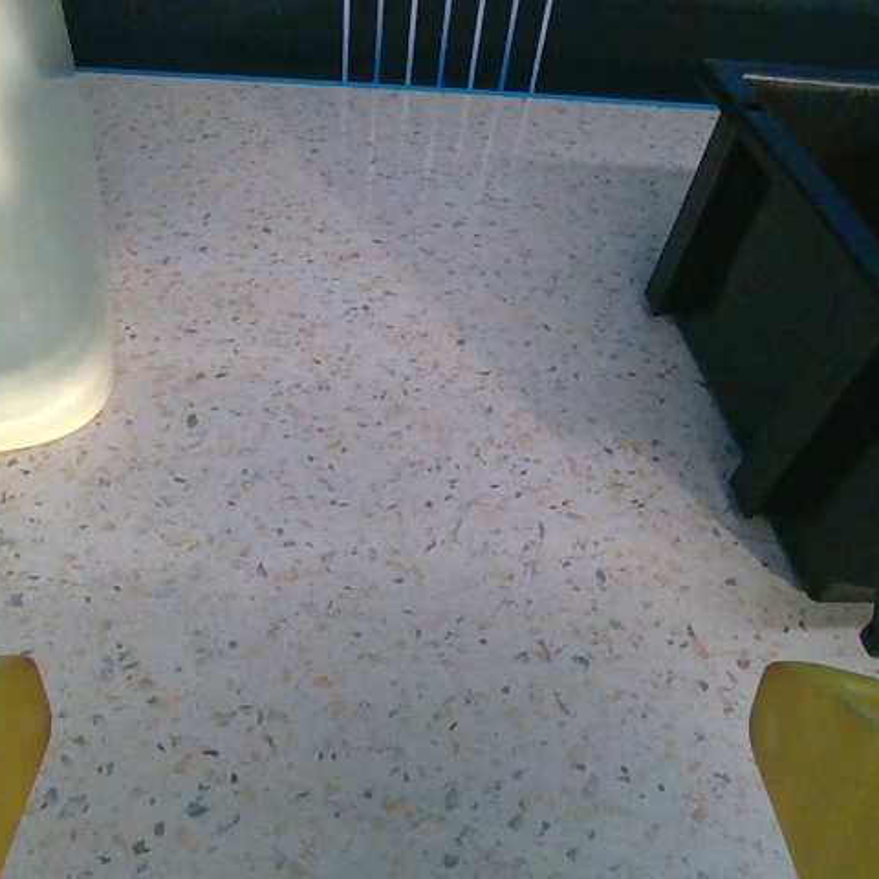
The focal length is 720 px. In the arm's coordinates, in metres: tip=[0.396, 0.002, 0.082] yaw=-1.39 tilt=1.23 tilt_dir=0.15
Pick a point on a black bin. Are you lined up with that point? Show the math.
Black bin: at (832, 367)
Spot straight below the gripper: (365, 843)
Error right in the picture ≈ 0.104 m
Error up in the picture ≈ 0.090 m
Picture right, in the arm's axes = (cos(yaw), sin(yaw)) = (cos(-1.39), sin(-1.39)) = (0.180, -0.984)
Picture up, in the arm's axes = (-sin(yaw), cos(yaw)) = (0.984, 0.180)
Move = error right × picture right + error up × picture up = 0.104 × (0.180, -0.984) + 0.090 × (0.984, 0.180) = (0.107, -0.086) m
Goal = tip + move = (0.396, 0.002) + (0.107, -0.086) = (0.503, -0.084) m
Length of the move = √(0.107² + (-0.086)²) = 0.137 m
Lined up (within 0.02 m)? 0.137 ≥ 0.02, so no
